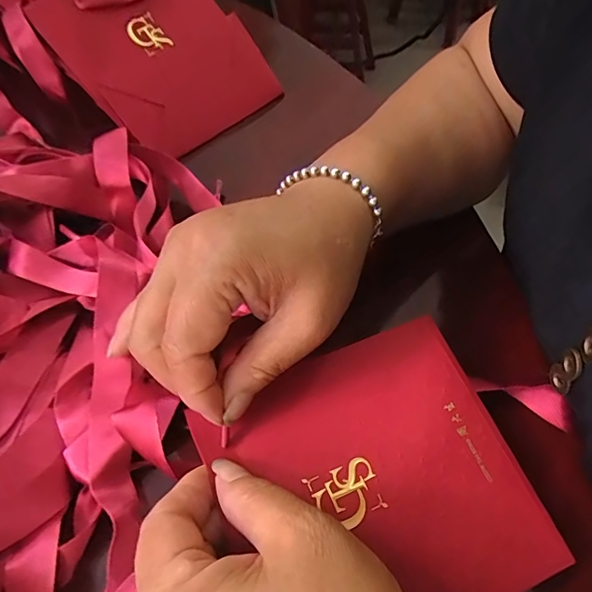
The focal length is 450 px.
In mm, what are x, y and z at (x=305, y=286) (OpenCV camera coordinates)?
(5, -3, 186)

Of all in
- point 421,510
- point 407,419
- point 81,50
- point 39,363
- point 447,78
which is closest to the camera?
point 421,510

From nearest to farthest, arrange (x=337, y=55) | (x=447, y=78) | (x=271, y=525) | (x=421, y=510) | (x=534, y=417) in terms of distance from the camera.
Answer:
(x=271, y=525), (x=421, y=510), (x=534, y=417), (x=447, y=78), (x=337, y=55)

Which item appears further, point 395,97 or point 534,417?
point 395,97

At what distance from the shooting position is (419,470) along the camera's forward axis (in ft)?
0.629

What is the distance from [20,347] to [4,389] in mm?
24

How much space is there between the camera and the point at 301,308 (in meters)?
0.188

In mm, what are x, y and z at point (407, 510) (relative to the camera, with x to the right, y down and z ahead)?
(48, 93, 181)

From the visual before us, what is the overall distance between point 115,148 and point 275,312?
19.6cm

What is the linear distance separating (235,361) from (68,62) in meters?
0.311

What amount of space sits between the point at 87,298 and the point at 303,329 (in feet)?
0.493

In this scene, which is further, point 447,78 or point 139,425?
point 447,78

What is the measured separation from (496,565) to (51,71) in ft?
1.452

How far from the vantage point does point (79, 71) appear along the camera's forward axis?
1.270ft

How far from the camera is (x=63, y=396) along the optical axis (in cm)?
25.1

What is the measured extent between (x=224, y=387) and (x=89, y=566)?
0.120 metres

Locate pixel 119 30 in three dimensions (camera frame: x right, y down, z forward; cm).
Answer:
(-13.4, -20.5, 40.2)

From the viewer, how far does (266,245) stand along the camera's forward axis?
179 mm

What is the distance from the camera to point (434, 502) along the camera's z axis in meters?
0.184

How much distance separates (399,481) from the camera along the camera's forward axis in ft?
0.616

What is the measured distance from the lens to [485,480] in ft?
0.634

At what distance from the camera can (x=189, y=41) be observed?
16.29 inches

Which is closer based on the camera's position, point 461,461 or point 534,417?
point 461,461
